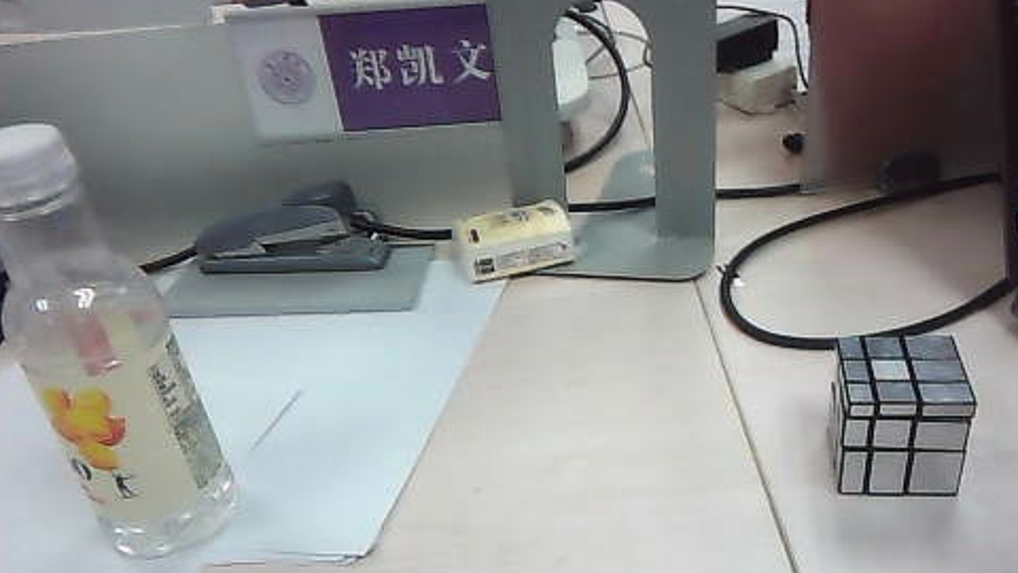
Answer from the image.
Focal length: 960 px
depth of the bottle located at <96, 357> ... 41.4 cm
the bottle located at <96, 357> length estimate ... 20.3 cm
